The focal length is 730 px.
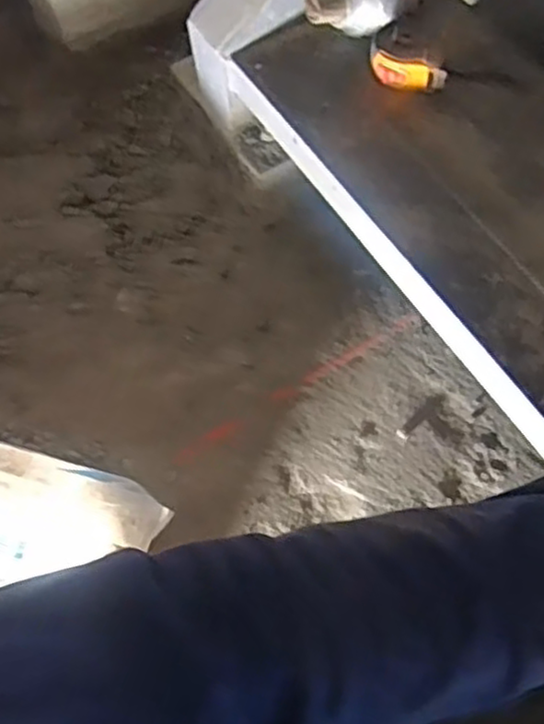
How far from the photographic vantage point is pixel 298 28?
87.5 cm

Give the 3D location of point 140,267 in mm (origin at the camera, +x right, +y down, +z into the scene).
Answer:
(-190, -137, 1053)

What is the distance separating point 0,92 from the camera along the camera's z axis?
1.20 metres

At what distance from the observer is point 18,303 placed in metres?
1.00

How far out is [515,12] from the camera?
1.19 metres

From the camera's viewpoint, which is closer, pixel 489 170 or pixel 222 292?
pixel 489 170

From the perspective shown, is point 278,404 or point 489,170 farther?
point 278,404

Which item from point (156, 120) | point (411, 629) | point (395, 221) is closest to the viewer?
point (411, 629)

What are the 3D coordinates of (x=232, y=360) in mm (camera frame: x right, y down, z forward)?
(-52, -2, 951)

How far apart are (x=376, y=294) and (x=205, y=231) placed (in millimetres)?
275

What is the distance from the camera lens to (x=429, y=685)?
0.29 metres

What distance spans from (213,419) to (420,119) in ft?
1.39

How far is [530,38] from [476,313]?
2.360 feet

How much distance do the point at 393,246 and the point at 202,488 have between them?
355 mm

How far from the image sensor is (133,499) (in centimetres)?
77.7

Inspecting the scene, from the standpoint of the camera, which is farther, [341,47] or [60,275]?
[60,275]

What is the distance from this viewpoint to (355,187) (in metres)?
0.76

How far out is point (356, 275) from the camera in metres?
0.98

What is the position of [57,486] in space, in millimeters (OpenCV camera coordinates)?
(-230, 133, 772)

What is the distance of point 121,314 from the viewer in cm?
100.5

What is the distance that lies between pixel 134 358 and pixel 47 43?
594 millimetres

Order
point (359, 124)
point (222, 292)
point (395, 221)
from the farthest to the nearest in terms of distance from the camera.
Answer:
point (222, 292) → point (359, 124) → point (395, 221)

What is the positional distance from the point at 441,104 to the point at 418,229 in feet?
0.59
